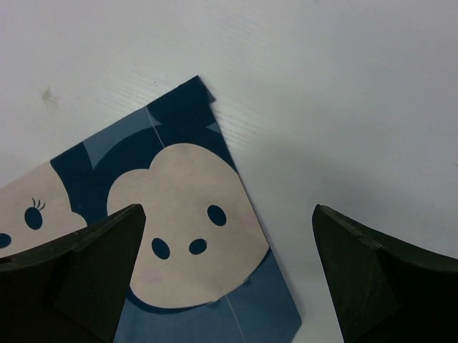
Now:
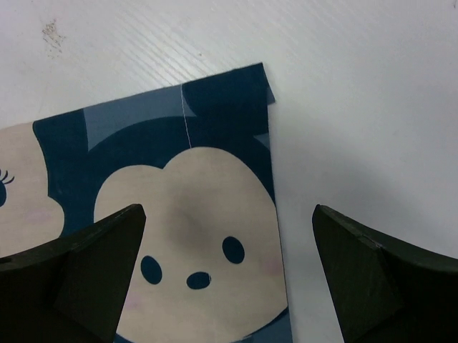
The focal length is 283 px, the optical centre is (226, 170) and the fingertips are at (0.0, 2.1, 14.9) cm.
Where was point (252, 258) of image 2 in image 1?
[232, 217]
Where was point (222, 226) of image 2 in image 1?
[204, 199]
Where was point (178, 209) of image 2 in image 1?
[168, 195]
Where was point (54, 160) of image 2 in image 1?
[70, 183]
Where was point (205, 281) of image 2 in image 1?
[202, 245]
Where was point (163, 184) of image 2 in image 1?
[152, 180]
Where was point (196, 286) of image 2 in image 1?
[197, 251]
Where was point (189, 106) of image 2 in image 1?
[155, 118]
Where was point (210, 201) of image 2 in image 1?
[189, 183]
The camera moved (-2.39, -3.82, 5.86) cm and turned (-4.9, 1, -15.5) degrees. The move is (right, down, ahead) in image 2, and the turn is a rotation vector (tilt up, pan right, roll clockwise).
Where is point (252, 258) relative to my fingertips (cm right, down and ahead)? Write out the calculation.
Match in image 1: (232, 217)
Lens distortion: small
With the camera's turn undone = (232, 217) rotated by (4.9, -1, 15.5) degrees = (218, 192)
Parallax in y = 192 - 258 = -66 px
Pixels from centre = 192 - 170 = 22 px
Depth = (focal length * move down - pixels from centre * move ahead) / parallax = (283 * (-3.82) - 22 * 5.86) / (-66) = (-1081.06 - 128.92) / (-66) = -1209.98 / (-66) = 18.3 cm
Right of the camera = (x - centre x) * depth / focal length = (252 - 226) * 18.3 / 283 = 1.7 cm
Down from the camera = (y - centre y) * depth / focal length = (258 - 170) * 18.3 / 283 = 5.7 cm
From the fingertips = (right, down, depth) - fingertips = (1.7, 5.7, 18.3) - (0.0, 2.1, 14.9) = (1.7, 3.6, 3.4) cm
Would closing now pinch that exact spot? no
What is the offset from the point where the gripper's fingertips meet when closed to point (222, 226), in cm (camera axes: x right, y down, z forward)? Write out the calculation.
Match in image 1: (204, 199)
Lens distortion: small
With the camera's turn undone = (204, 199) rotated by (4.9, -1, 15.5) degrees = (195, 167)
Parallax in y = 167 - 226 = -59 px
Pixels from centre = 167 - 170 = -3 px
Depth = (focal length * move down - pixels from centre * move ahead) / parallax = (283 * (-3.82) - (-3) * 5.86) / (-59) = (-1081.06 - (-17.58)) / (-59) = -1063.48 / (-59) = 18.0 cm
Right of the camera = (x - centre x) * depth / focal length = (222 - 226) * 18.0 / 283 = -0.3 cm
Down from the camera = (y - centre y) * depth / focal length = (226 - 170) * 18.0 / 283 = 3.6 cm
From the fingertips = (right, down, depth) - fingertips = (-0.3, 3.6, 18.0) - (0.0, 2.1, 14.9) = (-0.3, 1.5, 3.1) cm
Would closing now pinch that exact spot? no
